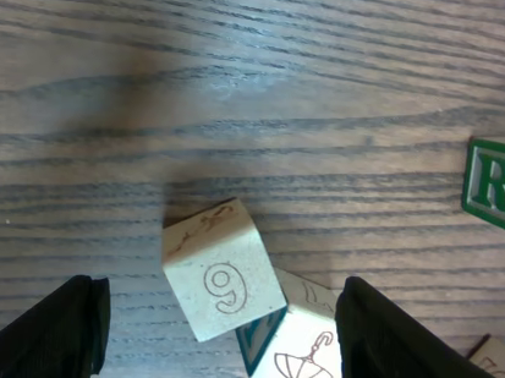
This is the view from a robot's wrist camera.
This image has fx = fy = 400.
the white cube located at (290, 349) sideways distance from gripper: right: 27 mm
end effector to the gripped cube located at (217, 267) axial: 21 mm
Fingers up or down in cam image for the white cube located at (290, 349): down
